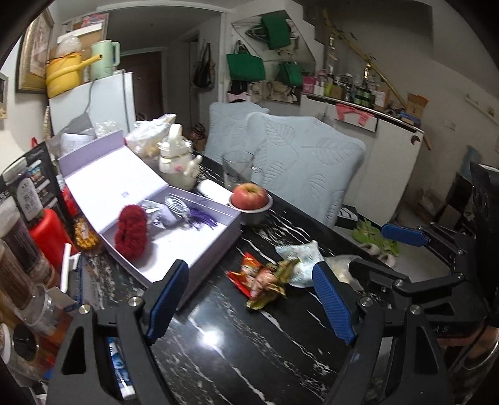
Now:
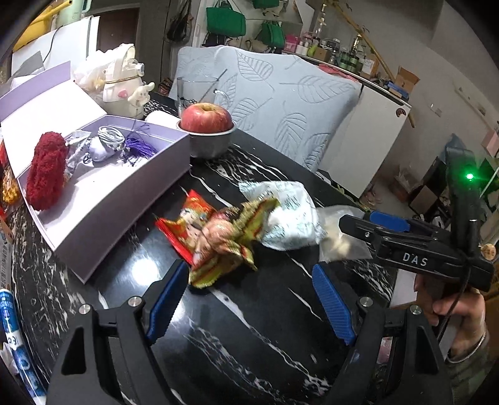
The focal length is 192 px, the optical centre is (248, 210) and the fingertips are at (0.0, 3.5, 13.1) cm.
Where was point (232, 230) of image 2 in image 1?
[274, 278]
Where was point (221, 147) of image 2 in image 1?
[262, 215]
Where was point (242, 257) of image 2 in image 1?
[278, 292]
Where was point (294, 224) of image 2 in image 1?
[310, 272]
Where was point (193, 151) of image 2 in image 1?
[242, 220]
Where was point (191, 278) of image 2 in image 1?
[250, 304]
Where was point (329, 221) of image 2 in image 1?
[335, 267]
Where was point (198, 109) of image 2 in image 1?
[244, 191]
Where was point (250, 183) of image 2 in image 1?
[283, 246]
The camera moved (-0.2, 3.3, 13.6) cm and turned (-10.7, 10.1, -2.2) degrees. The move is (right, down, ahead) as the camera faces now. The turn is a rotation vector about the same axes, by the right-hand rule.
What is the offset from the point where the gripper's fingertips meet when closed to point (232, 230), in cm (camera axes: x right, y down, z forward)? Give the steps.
Same point in image 1: (274, 278)
Lens distortion: too large to triangulate
Depth by eye ~ 14.6 cm
Right of the camera = (x - centre x) * depth / focal length = (232 - 248) * 14.6 / 192 = -1.2 cm
Down from the camera = (y - centre y) * depth / focal length = (230 - 210) * 14.6 / 192 = 1.5 cm
Offset = (right, down, depth) - fingertips = (-1.2, 1.5, 14.6) - (0.0, 3.5, 13.1) = (-1.2, -2.0, 1.5) cm
Between the fingers? no
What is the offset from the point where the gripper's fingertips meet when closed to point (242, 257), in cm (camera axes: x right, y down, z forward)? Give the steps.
Same point in image 1: (278, 292)
Lens distortion: small
Without the rotation = (278, 292) rotated by (10.7, -10.1, 2.2) degrees = (241, 252)
Shift in y = 252 - 257 = -5 px, too small to triangulate
Depth by eye ~ 13.5 cm
Right of the camera = (x - centre x) * depth / focal length = (242 - 248) * 13.5 / 192 = -0.4 cm
Down from the camera = (y - centre y) * depth / focal length = (257 - 210) * 13.5 / 192 = 3.3 cm
Offset = (right, down, depth) - fingertips = (-0.4, 3.3, 13.5) - (0.0, 3.5, 13.1) = (-0.4, -0.2, 0.4) cm
Between the fingers? yes
